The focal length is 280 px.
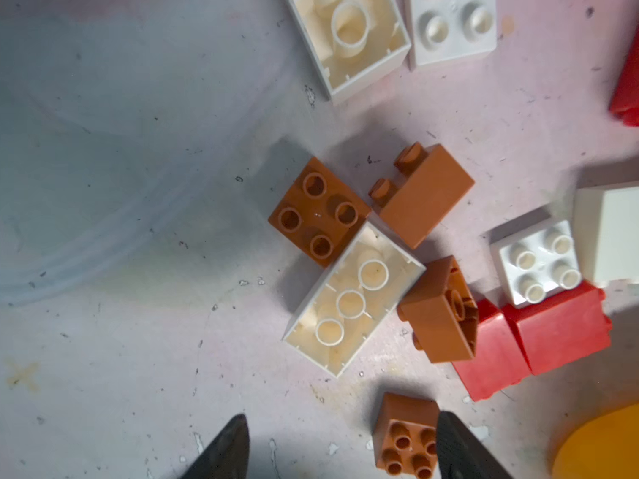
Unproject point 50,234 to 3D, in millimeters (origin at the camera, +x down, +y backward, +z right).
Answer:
(-2, -154, -134)

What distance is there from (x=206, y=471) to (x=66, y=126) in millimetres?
152

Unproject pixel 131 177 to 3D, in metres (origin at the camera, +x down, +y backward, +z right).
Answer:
(-0.026, -0.144, -0.088)

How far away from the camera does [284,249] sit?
0.14 metres

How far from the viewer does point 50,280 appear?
159mm

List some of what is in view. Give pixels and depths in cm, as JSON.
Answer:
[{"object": "small brown brick", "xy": [407, 437], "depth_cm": 13.4}]

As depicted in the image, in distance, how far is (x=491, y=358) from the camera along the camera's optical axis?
13.1cm

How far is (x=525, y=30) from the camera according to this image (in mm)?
117

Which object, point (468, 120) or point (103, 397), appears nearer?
point (468, 120)

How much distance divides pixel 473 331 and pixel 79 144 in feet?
0.65

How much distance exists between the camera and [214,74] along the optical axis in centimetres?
13.2

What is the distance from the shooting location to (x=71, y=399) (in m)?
0.17

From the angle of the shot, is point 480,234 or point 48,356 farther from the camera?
point 48,356

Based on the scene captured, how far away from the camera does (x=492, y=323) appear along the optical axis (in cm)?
12.8

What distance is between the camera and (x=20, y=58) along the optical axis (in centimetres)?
13.8

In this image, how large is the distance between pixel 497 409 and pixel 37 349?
0.27 metres

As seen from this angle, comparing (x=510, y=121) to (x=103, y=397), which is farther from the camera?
(x=103, y=397)

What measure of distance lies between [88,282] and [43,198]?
0.139ft
